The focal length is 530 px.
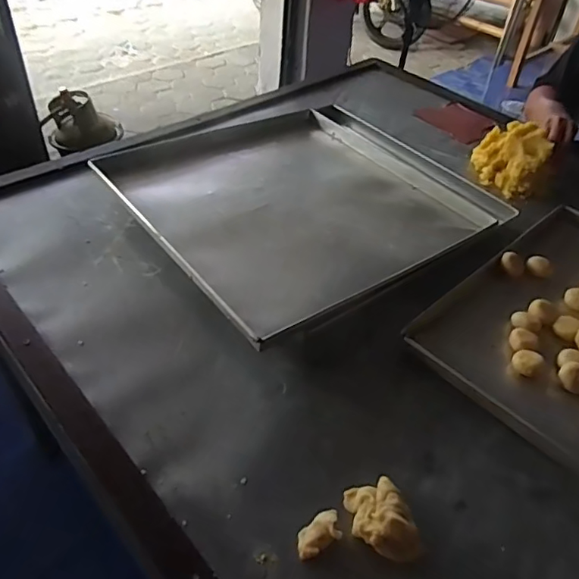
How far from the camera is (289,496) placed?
1.882ft

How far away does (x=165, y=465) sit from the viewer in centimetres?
58.9

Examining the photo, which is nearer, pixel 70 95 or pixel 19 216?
pixel 19 216

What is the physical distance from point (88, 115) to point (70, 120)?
0.071 m

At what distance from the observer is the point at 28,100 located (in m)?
2.228

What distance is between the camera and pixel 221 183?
94.4 centimetres

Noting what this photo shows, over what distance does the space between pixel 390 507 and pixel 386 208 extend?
553 millimetres

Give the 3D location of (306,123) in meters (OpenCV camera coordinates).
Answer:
(0.037, -0.357, 1.129)

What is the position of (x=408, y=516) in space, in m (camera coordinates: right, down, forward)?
(0.117, 0.222, 0.514)

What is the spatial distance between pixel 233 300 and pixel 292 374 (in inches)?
5.20

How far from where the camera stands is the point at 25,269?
77.4 cm

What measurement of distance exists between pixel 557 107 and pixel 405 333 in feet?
2.448

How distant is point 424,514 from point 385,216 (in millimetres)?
515

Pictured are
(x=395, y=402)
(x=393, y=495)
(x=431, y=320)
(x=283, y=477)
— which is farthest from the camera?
(x=431, y=320)

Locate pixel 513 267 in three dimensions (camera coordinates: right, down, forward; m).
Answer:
(0.353, -0.034, 0.829)

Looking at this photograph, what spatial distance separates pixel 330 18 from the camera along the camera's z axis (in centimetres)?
203.1

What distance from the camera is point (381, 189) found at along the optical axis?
98.4cm

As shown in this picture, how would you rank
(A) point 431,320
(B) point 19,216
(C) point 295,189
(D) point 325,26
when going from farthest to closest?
(D) point 325,26, (C) point 295,189, (B) point 19,216, (A) point 431,320

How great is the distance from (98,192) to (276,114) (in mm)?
463

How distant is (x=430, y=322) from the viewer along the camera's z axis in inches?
29.01

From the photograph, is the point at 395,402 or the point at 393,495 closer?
the point at 393,495

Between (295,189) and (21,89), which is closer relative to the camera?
(295,189)

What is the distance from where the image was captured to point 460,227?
89.3cm
